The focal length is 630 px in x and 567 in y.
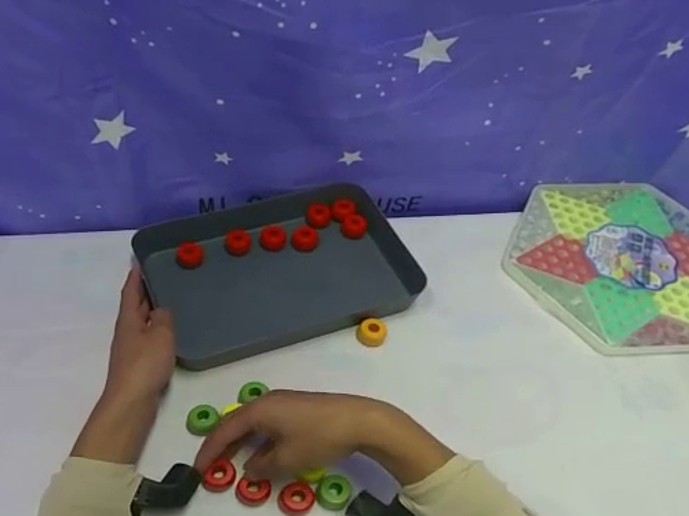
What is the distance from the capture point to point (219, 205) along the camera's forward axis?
73.9 cm

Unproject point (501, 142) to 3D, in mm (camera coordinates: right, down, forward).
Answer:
(172, -141, 710)

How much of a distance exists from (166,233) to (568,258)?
44.8cm

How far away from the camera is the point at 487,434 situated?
1.889ft

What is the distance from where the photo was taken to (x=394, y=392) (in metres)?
0.59

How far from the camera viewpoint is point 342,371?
0.61 metres

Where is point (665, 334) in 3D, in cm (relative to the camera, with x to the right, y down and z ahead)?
(33.1, 8.9, 66.7)

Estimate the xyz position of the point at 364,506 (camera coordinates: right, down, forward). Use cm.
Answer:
(1.5, 20.8, 46.7)

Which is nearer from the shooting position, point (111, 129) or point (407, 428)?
point (407, 428)

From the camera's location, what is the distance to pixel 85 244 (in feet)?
2.22

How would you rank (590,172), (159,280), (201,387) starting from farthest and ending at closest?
(590,172), (159,280), (201,387)

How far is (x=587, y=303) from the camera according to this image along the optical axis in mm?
688

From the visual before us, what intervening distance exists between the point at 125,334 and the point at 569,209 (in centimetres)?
53.5

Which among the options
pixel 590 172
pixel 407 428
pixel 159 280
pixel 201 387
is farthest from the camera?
pixel 590 172

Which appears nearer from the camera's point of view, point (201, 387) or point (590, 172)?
point (201, 387)

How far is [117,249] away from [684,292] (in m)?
0.62

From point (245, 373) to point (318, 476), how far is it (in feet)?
0.42

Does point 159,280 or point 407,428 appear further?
point 159,280

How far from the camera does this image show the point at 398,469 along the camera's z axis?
44.3 centimetres

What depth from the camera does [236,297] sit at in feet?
2.11

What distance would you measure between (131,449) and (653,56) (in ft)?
2.01

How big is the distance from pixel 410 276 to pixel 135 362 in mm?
294

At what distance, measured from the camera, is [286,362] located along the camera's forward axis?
607 mm
